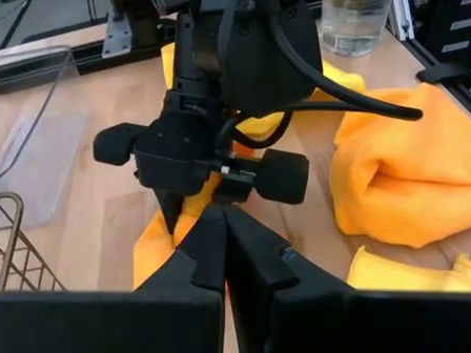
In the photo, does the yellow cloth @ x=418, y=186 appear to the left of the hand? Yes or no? no
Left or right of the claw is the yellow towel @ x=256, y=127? right
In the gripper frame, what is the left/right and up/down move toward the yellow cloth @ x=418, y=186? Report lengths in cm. right: 18.8 / down: 6.1
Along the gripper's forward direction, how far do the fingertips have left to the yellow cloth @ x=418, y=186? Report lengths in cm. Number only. 17.8
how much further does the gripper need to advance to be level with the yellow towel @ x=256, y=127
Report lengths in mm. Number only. 301
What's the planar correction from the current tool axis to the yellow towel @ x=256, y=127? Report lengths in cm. right: 6.5 / down: 3.8
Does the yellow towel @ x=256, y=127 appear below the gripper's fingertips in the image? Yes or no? no
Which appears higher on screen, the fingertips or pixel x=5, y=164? pixel x=5, y=164
